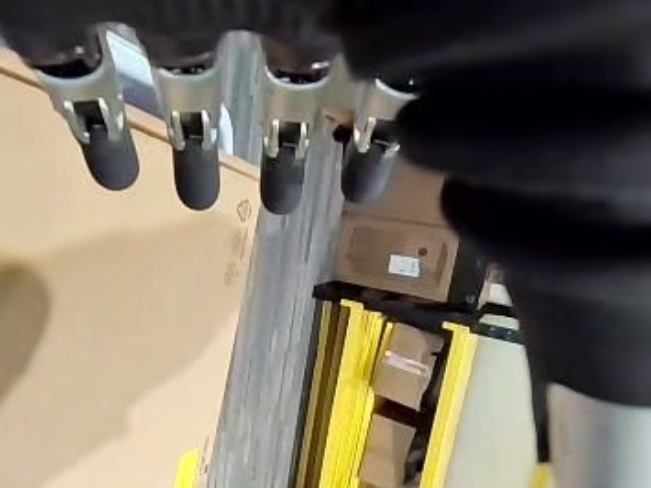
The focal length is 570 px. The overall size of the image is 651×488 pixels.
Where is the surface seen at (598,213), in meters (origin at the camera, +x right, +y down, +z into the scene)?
(0.032, -0.003, 0.073)

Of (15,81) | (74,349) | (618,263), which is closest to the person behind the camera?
(618,263)

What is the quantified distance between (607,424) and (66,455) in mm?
343

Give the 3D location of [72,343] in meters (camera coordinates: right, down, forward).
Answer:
(-0.152, 0.059, 0.326)

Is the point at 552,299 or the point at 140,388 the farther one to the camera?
the point at 140,388

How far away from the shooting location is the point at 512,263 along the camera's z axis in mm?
81

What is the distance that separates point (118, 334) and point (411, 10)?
349 mm

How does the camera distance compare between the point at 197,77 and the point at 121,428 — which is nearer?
the point at 197,77

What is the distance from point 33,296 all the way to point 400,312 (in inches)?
67.68

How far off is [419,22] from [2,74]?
0.250m

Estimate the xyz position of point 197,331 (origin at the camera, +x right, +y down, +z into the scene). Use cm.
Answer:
(-10.9, 7.3, 47.3)

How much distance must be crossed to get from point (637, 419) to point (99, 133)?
0.450 ft

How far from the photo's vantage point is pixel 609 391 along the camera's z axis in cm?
7.8

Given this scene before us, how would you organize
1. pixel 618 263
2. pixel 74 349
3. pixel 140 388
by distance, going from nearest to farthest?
1. pixel 618 263
2. pixel 74 349
3. pixel 140 388

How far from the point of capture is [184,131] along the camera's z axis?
162 mm

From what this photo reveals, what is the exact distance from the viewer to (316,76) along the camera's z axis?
0.156m

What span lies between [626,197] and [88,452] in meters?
0.372

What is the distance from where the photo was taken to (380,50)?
0.224 feet

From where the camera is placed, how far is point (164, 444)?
450mm

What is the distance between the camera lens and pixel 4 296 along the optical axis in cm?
27.3

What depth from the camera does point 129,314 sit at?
378 millimetres

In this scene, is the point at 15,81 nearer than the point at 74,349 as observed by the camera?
Yes

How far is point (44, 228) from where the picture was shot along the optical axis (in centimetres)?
29.4
